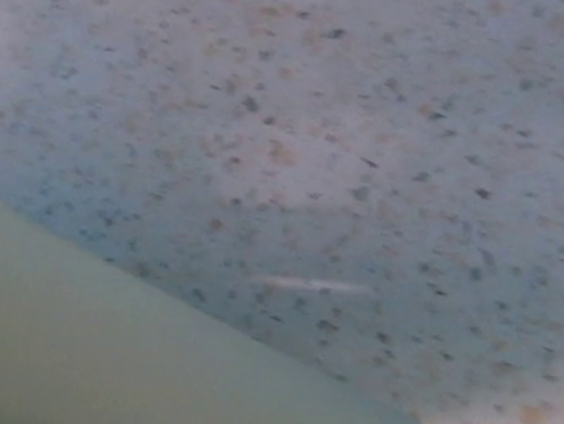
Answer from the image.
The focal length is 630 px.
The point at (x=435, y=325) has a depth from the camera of 13.1 centimeters.
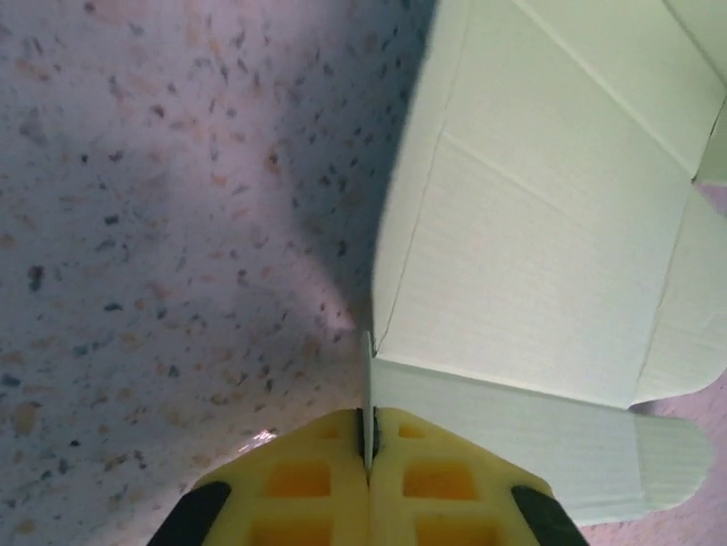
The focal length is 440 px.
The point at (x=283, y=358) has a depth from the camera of 10.0 centimeters.
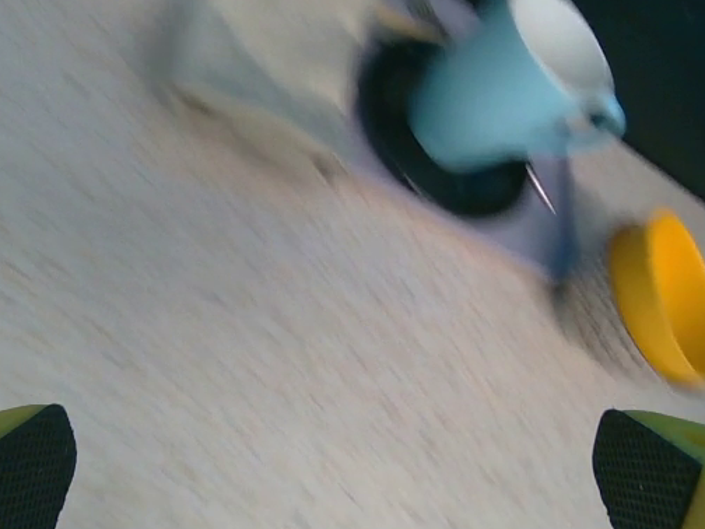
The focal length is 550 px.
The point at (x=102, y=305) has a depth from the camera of 23.1 centimeters.
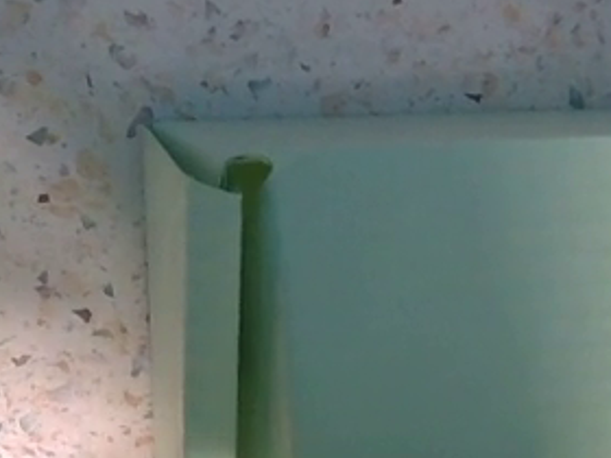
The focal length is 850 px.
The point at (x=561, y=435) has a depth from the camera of 9.9 centimeters.
